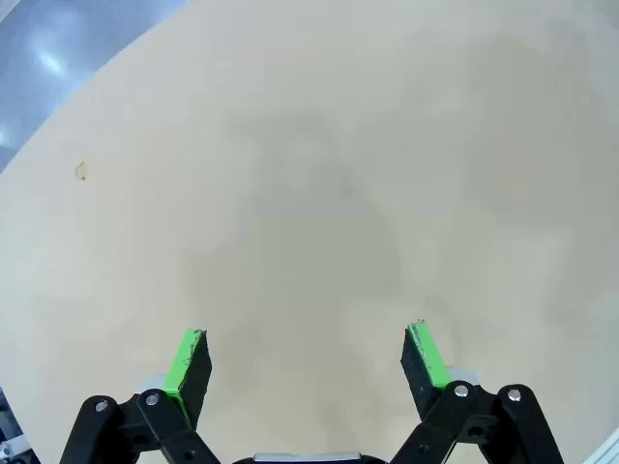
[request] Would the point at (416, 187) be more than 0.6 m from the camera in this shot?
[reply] No.
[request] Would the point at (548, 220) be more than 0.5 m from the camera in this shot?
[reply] No.
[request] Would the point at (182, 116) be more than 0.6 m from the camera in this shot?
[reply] No.
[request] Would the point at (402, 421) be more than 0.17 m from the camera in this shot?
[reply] Yes.
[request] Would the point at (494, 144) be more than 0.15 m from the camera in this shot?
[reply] Yes.
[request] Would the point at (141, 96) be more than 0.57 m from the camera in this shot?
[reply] No.
